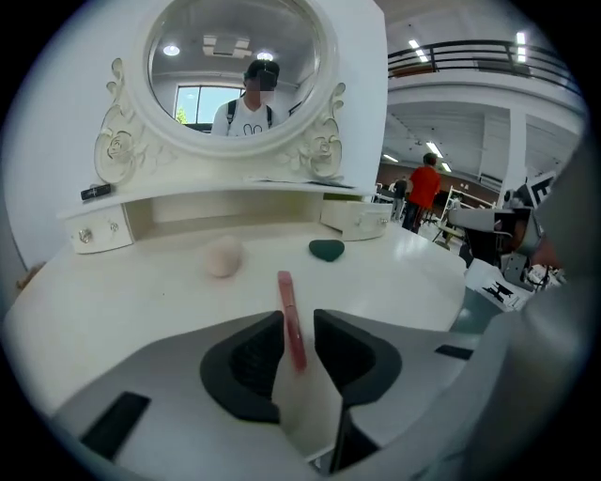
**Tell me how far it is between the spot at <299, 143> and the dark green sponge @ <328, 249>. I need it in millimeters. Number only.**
296

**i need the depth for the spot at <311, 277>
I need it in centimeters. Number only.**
16.6

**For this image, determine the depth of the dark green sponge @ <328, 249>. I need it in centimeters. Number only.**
21.7

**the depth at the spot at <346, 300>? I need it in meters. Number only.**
0.138

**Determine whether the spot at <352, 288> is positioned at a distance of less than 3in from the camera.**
No

